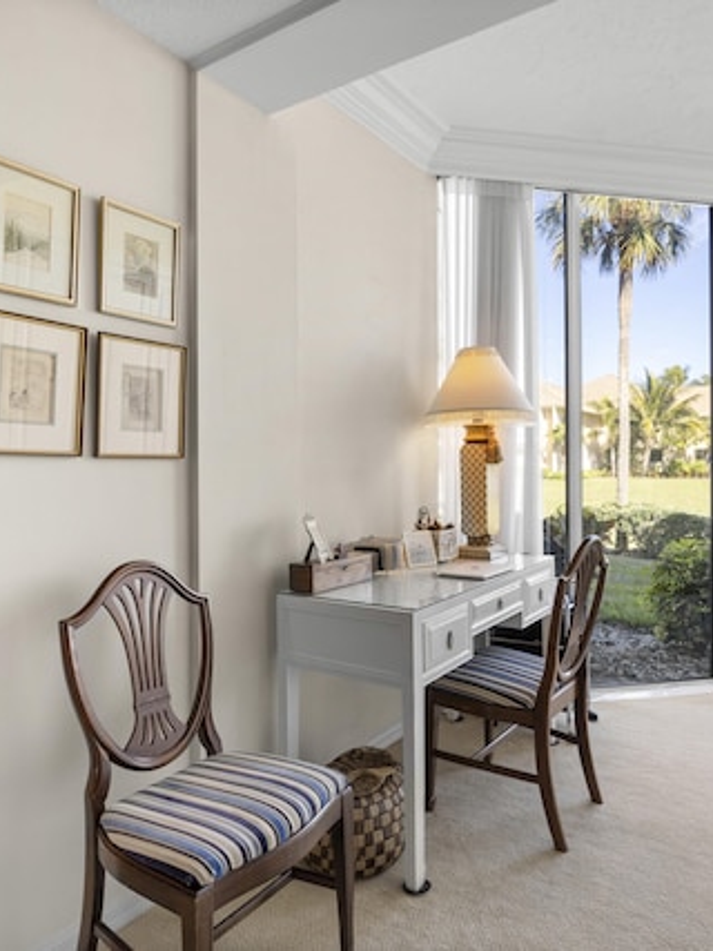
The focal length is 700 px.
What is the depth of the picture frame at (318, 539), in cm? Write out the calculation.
Endpoints: (313, 516), (318, 562)
Physical size ≈ 16.1 cm
Size in pixels = sqrt((318 - 313)^2 + (562 - 516)^2) = 46 px
Depth = focal length * physical size / size in pixels = 700 * 16.1 / 46 = 245.0 cm
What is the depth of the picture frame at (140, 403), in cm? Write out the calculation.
Endpoints: (140, 338), (141, 459)
Physical size ≈ 34.3 cm
Size in pixels = sqrt((141 - 140)^2 + (459 - 338)^2) = 121 px
Depth = focal length * physical size / size in pixels = 700 * 34.3 / 121 = 198.4 cm
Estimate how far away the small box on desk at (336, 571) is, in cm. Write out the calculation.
Endpoints: (288, 581), (373, 566)
Physical size ≈ 29.5 cm
Size in pixels = sqrt((373 - 288)^2 + (581 - 566)^2) = 86 px
Depth = focal length * physical size / size in pixels = 700 * 29.5 / 86 = 240.1 cm
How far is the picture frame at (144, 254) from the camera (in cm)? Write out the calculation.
Endpoints: (138, 210), (137, 321)
Physical size ≈ 31.5 cm
Size in pixels = sqrt((138 - 137)^2 + (321 - 210)^2) = 111 px
Depth = focal length * physical size / size in pixels = 700 * 31.5 / 111 = 198.6 cm
